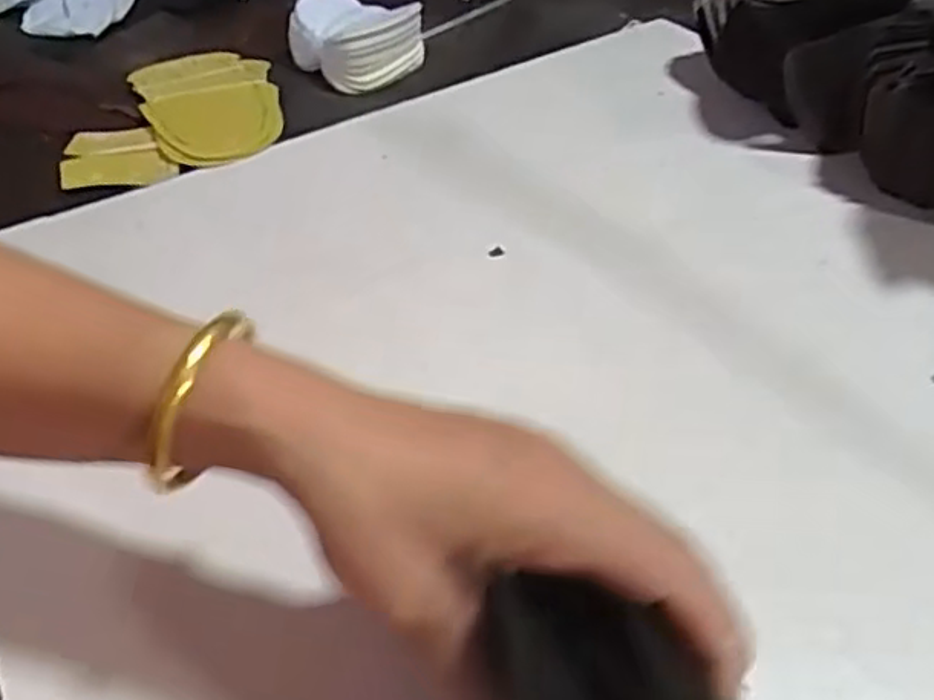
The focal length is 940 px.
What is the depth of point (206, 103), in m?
0.704
